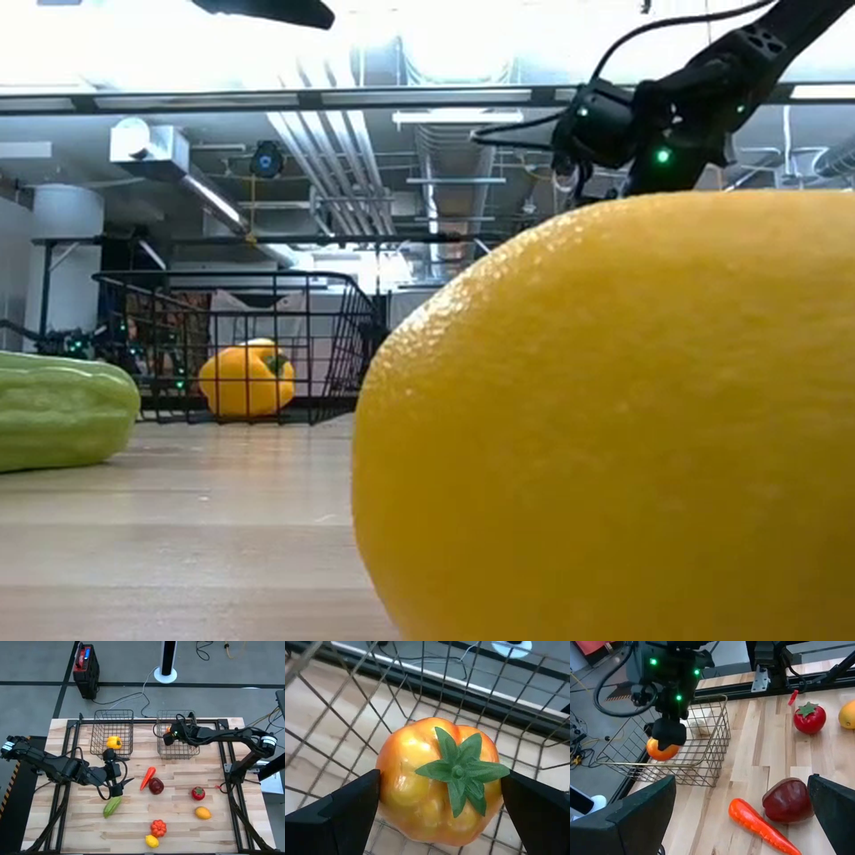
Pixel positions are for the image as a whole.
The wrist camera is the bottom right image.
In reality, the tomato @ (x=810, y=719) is 0.066m wide.
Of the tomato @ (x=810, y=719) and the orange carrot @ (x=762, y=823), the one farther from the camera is the tomato.
